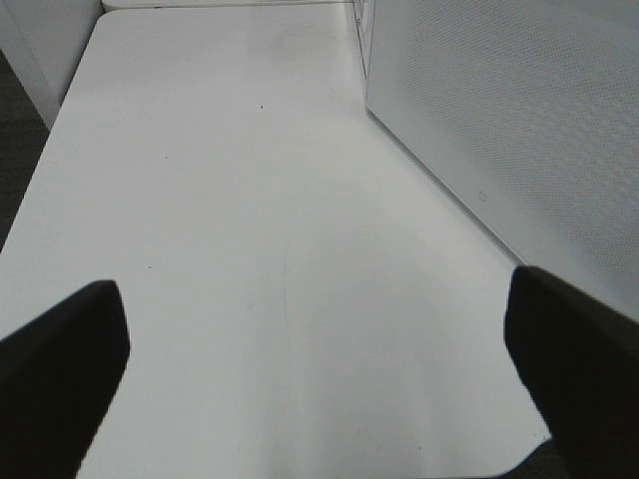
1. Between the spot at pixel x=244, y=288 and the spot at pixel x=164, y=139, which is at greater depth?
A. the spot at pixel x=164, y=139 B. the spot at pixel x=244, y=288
A
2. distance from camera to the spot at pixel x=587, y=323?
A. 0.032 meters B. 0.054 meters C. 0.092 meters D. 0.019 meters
C
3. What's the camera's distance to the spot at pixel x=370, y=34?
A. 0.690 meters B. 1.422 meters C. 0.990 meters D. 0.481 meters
D
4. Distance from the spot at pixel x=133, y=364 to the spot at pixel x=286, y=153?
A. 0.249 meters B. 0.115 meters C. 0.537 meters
A
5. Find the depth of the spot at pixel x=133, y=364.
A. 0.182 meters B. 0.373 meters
B
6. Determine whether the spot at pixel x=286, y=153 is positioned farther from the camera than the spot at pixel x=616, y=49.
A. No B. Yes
B
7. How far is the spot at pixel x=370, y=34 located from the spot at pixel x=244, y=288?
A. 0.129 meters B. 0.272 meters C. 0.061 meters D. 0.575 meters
B
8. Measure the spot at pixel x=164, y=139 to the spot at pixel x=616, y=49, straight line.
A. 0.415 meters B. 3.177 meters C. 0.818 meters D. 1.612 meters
A
